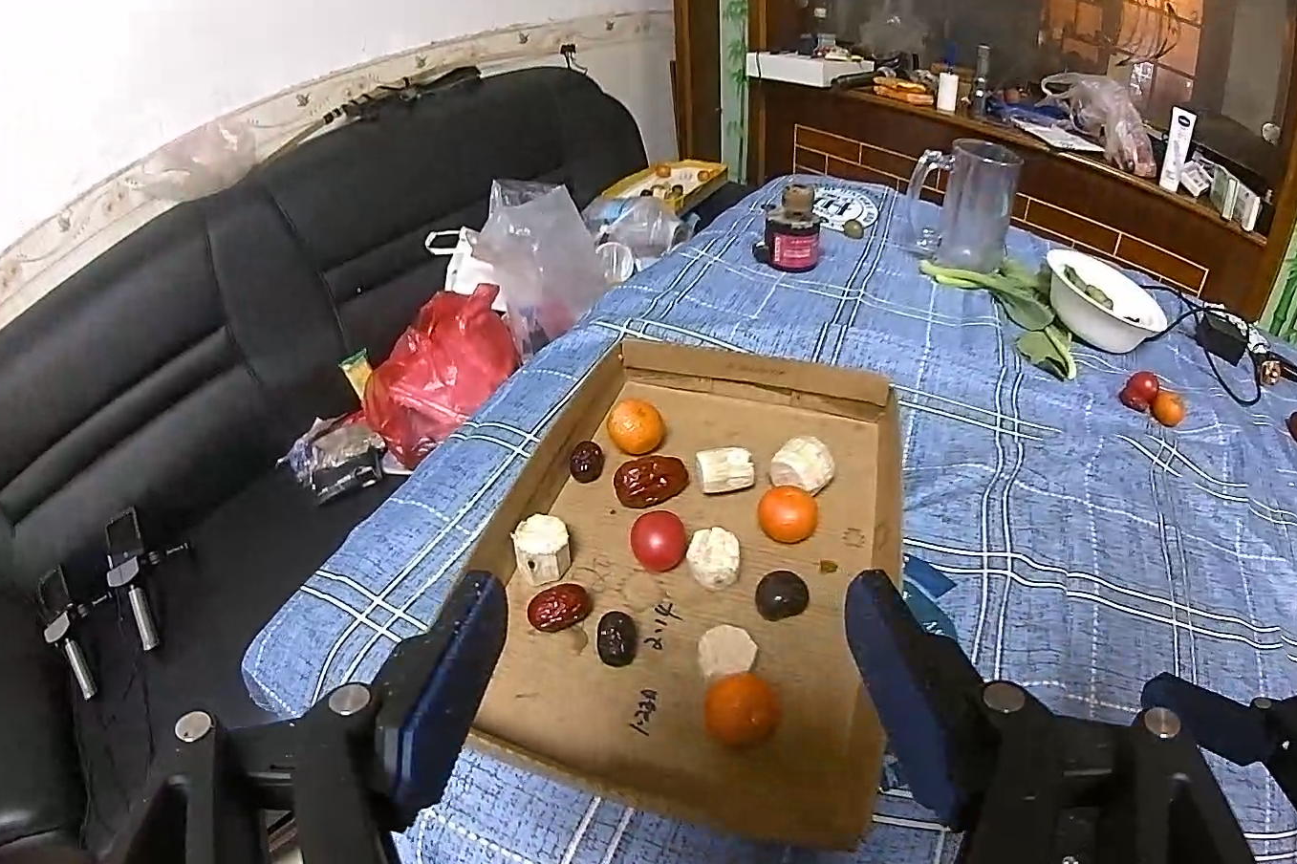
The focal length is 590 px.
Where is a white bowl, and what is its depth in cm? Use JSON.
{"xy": [1117, 328], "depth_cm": 44.1}
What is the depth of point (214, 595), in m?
0.656
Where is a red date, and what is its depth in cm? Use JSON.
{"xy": [554, 608], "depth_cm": 27.6}
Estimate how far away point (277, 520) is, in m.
0.774
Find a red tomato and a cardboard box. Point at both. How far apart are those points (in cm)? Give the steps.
Red tomato: at (660, 539), depth ≈ 30.2 cm
Cardboard box: at (560, 712), depth ≈ 24.9 cm
Offset in the image plane ≈ 8.9 cm
Depth offset = 30.2 - 24.9 = 5.3 cm
Total distance = √(offset in the image plane² + depth offset²) = √(8.9² + 5.3²) = 10.4 cm
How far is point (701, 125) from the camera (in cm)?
152.1
